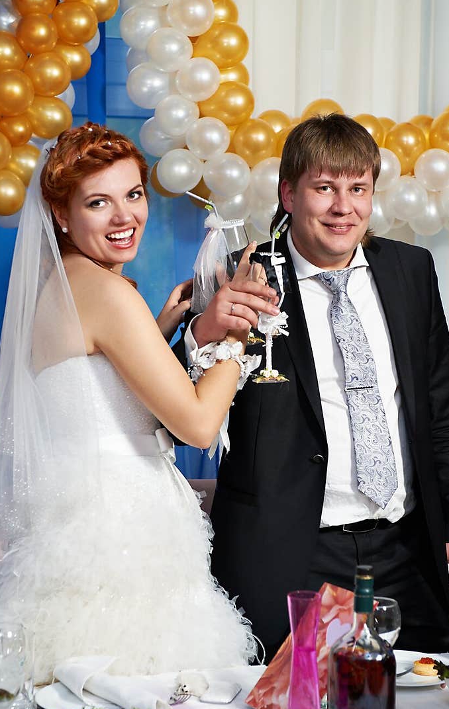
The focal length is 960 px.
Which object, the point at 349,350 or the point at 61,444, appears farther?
the point at 349,350

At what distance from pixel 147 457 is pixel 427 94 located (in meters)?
2.44

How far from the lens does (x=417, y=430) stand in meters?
2.40

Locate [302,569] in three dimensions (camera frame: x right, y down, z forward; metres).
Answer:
(0.19, 0.52, 2.32)

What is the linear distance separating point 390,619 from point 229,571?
99 centimetres

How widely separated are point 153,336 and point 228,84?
1.65 m

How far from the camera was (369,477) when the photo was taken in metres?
2.32

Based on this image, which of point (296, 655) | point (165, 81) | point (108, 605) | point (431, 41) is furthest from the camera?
point (431, 41)

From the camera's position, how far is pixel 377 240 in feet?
8.74

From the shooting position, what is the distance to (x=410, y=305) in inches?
99.7

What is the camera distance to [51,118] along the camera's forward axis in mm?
3157

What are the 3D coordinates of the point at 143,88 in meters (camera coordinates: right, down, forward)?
(-0.27, -0.90, 3.26)

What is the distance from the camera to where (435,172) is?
342 centimetres

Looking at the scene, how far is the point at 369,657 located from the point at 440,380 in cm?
135

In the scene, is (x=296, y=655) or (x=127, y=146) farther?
(x=127, y=146)

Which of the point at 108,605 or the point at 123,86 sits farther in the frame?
the point at 123,86

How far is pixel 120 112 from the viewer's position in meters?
3.60

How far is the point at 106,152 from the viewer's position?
2.05m

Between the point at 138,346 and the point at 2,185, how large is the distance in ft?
4.53

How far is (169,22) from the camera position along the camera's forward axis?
3.26m

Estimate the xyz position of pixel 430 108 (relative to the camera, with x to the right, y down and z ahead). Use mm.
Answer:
(821, -982, 3864)

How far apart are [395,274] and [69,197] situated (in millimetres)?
924

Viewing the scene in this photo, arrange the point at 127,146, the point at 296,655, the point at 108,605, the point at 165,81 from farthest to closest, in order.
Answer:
the point at 165,81 > the point at 127,146 > the point at 108,605 > the point at 296,655
